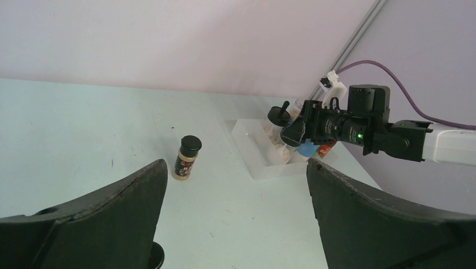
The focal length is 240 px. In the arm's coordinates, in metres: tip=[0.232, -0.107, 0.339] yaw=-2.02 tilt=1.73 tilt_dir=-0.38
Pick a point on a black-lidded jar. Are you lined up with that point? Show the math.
Black-lidded jar: at (191, 147)
Spot straight below the gripper: below the picture
Offset right in the picture ~ -0.009 m
Offset up in the picture ~ 0.238 m
Picture right, in the arm's axes = (cos(yaw), sin(yaw)) = (cos(-2.02), sin(-2.02)) = (-0.434, -0.901)
Picture up, in the arm's axes = (-sin(yaw), cos(yaw)) = (0.901, -0.434)
Move = offset right * picture right + offset up * picture up = -0.009 * (-0.434, -0.901) + 0.238 * (0.901, -0.434) = (0.218, -0.095) m
New position = tip + move = (0.232, -0.107) + (0.218, -0.095) = (0.450, -0.202) m
Length of the move = sqrt(0.218**2 + (-0.095)**2) = 0.238 m
Lined up (within 0.02 m)? 0.238 >= 0.02, so no
